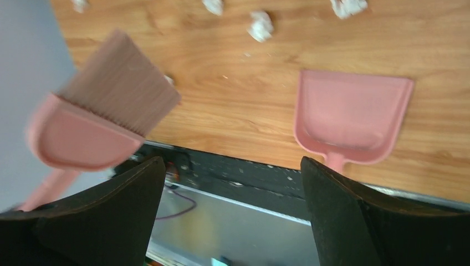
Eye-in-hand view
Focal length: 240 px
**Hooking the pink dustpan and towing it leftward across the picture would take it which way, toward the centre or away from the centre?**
toward the centre

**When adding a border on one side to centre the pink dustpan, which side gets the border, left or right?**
right

